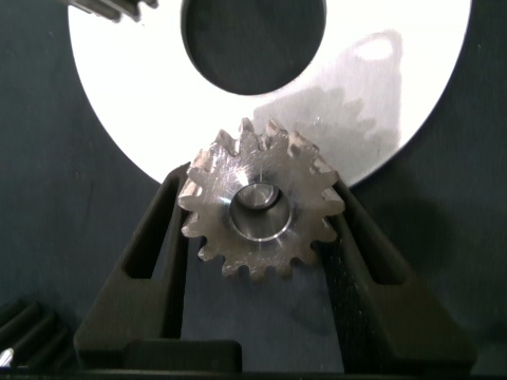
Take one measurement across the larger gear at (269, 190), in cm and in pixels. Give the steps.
Real span ≈ 3.8 cm
Endpoints: (222, 254), (308, 140)
Span in pixels = √((308 - 222)² + (254 - 140)²) = 143 px
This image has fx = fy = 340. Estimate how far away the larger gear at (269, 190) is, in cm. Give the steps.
Distance = focal length × real span / span in pixels = 340 × 3.8 / 143 = 9.0 cm
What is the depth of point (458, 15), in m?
0.111
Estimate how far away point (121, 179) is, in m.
0.148
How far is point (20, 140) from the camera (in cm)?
15.2
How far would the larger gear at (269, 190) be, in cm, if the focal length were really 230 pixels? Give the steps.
Distance = focal length × real span / span in pixels = 230 × 3.8 / 143 = 6.1 cm
